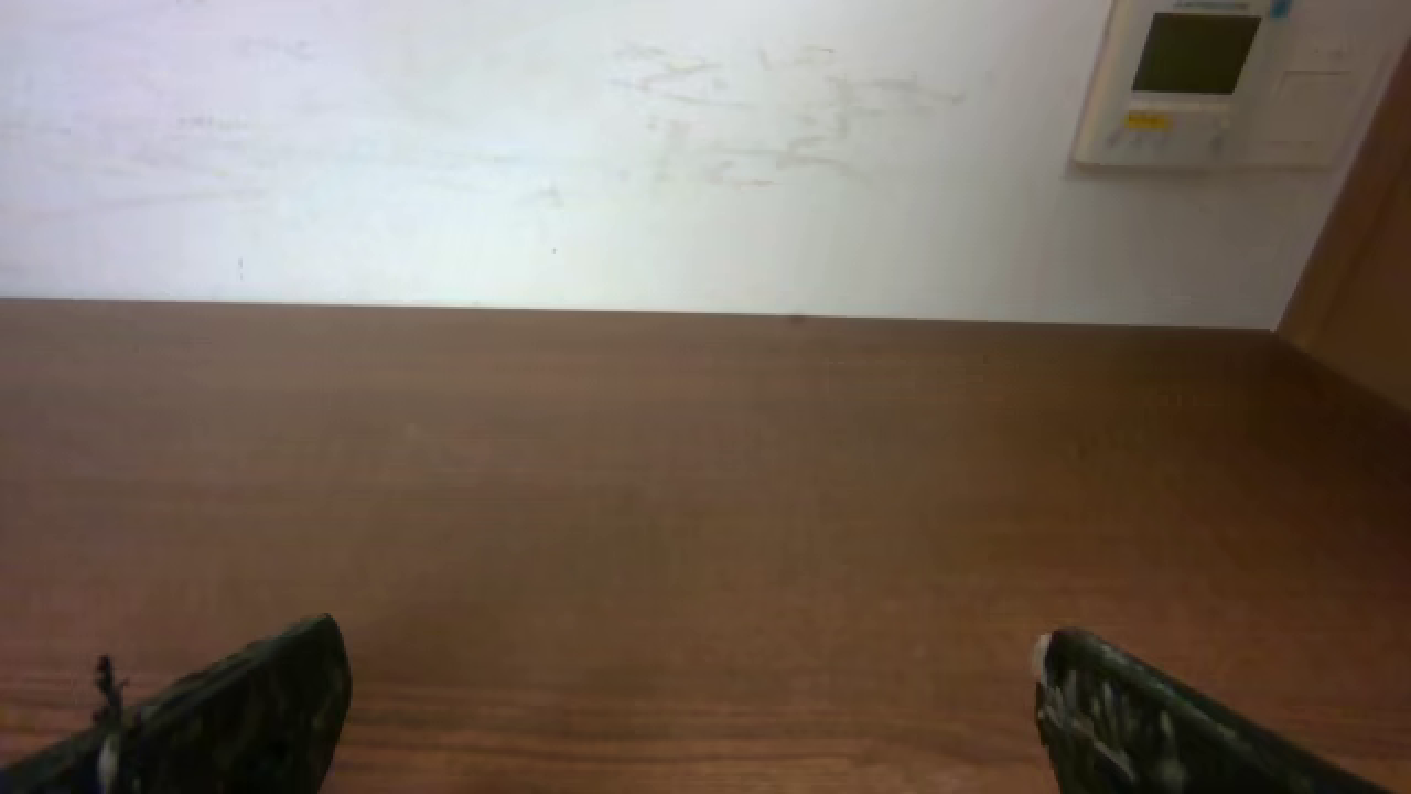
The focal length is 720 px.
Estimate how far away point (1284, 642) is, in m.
0.327
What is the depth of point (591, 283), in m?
0.619
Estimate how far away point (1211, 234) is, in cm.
61.0
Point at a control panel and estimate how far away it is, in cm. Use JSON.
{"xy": [1202, 78], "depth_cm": 53.6}
